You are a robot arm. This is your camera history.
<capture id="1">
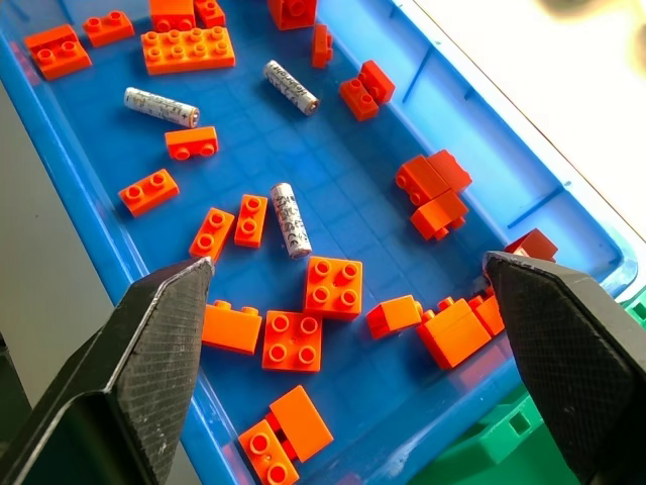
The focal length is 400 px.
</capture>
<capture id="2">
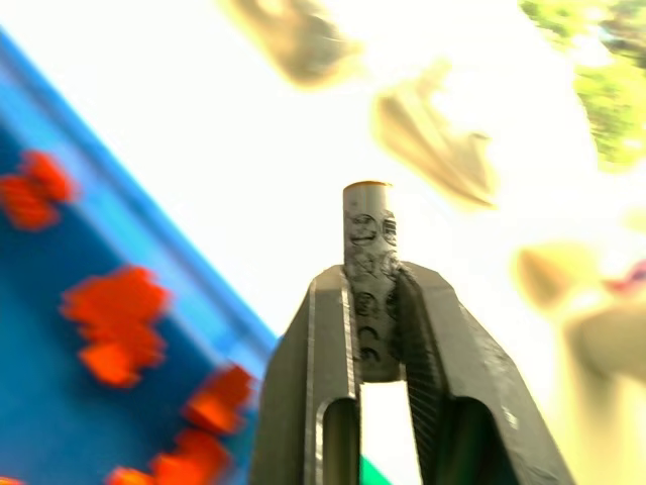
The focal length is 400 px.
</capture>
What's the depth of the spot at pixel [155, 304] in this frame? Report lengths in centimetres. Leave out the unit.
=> 21.0
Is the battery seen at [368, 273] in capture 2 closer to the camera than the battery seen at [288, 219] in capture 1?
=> Yep.
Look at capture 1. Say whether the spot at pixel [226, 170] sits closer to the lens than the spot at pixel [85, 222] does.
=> Nope.
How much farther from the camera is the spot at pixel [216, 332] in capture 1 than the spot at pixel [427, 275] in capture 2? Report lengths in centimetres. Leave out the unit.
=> 11.4
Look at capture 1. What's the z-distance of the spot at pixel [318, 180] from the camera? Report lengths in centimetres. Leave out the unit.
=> 25.8
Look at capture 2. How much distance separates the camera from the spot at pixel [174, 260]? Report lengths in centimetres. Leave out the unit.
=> 22.0
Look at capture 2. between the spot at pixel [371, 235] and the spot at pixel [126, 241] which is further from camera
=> spot at pixel [126, 241]
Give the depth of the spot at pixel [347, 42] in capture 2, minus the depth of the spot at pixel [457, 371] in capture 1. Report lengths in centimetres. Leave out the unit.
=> 17.0
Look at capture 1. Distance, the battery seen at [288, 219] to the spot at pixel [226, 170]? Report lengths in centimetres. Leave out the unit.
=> 5.4
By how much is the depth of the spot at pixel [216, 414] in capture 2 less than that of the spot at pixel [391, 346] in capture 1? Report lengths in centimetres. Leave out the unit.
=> 2.9
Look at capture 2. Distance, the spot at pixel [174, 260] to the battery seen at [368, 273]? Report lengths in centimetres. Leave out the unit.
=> 15.7
